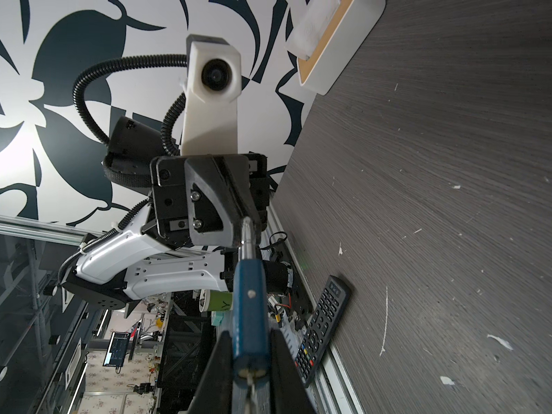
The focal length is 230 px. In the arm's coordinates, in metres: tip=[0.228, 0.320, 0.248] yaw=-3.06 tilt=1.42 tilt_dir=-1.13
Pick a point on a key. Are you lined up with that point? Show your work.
Key: at (251, 352)
Spot straight below the gripper: (551, 374)
Offset right in the picture ≈ 0.020 m (measured parallel to the ground, though from here the point appears left of the landing spot)
Offset up in the picture ≈ -0.008 m (measured parallel to the ground, though from here the point appears above the landing spot)
Picture right, in the arm's axes = (cos(yaw), sin(yaw)) = (cos(-3.06), sin(-3.06)) = (-0.997, -0.082)
Picture up, in the arm's axes = (-sin(yaw), cos(yaw)) = (0.082, -0.997)
Move = offset right × picture right + offset up × picture up = 0.020 × (-0.997, -0.082) + (-0.008) × (0.082, -0.997) = (-0.021, 0.006) m
Target = tip + move = (0.228, 0.320) + (-0.021, 0.006) = (0.207, 0.326) m
Length of the move = √((-0.021)² + 0.006²) = 0.022 m
Lined up (within 0.02 m)? 0.022 ≥ 0.02, so no
